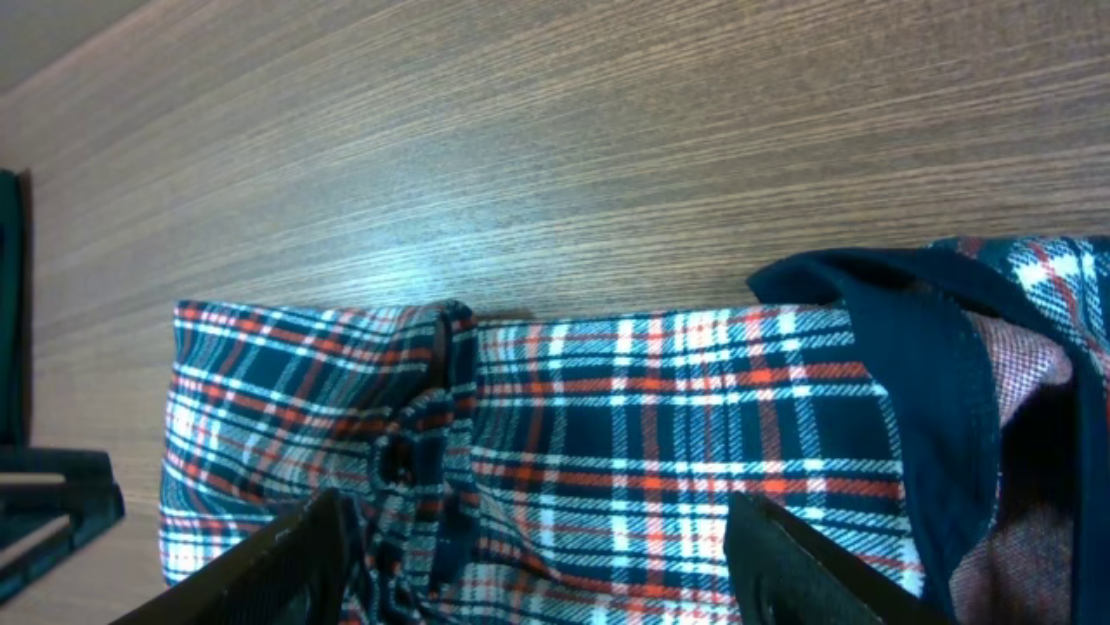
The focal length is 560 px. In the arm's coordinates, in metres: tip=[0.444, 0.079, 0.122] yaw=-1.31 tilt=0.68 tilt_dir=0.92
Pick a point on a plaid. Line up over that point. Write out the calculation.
Plaid: at (659, 417)
Where the gripper would land: (694, 438)
Offset right in the picture ≈ -0.012 m
Offset up in the picture ≈ 0.006 m
Picture right, in the arm's axes = (cos(yaw), sin(yaw)) = (cos(-1.31), sin(-1.31)) = (0.258, -0.966)
Picture up, in the arm's axes = (-sin(yaw), cos(yaw)) = (0.966, 0.258)
Move = offset right × picture right + offset up × picture up = -0.012 × (0.258, -0.966) + 0.006 × (0.966, 0.258) = (0.003, 0.013) m
Target = tip + move = (0.444, 0.079) + (0.003, 0.013) = (0.447, 0.092) m
Distance to move = √(0.003² + 0.013²) = 0.013 m
Lined up to begin with (within 0.02 m)? 0.013 < 0.02, so yes
